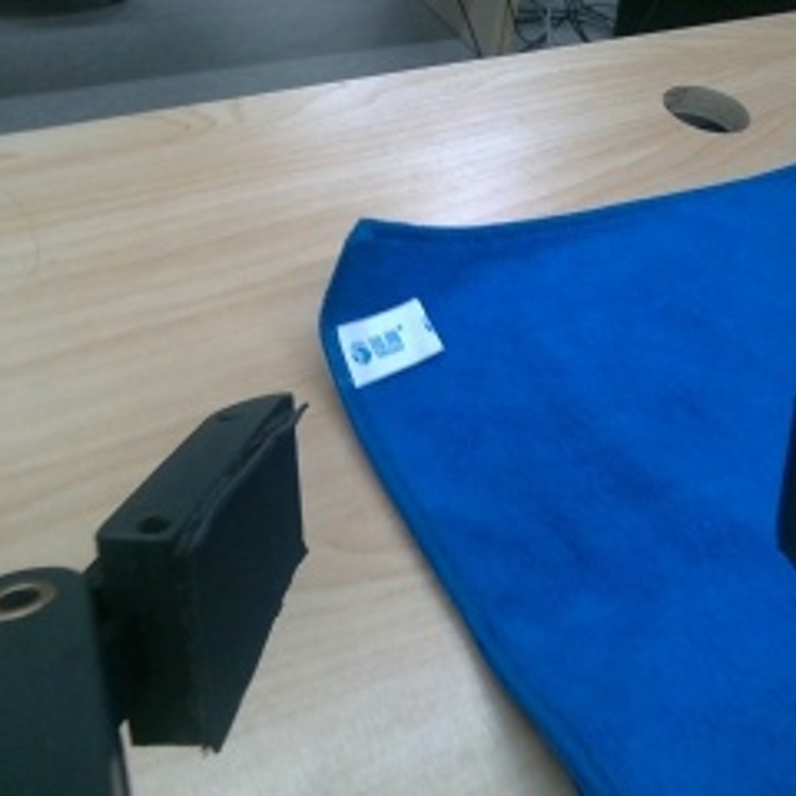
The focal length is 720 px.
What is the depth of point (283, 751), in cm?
16.9
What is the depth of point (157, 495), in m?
0.073
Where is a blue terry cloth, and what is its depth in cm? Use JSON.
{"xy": [575, 442], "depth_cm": 23.5}
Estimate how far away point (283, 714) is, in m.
0.174
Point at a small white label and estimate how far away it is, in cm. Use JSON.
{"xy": [389, 339], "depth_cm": 24.4}
